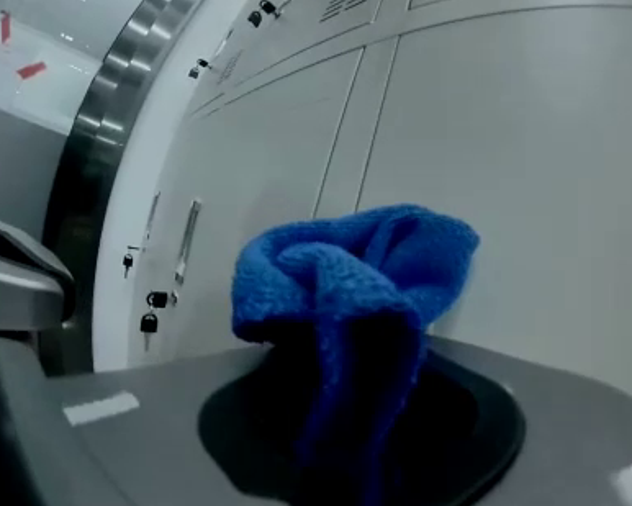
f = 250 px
the surface at (303, 231) ↔ the surface at (547, 184) distance: 101 millimetres
can see the blue cloth: yes
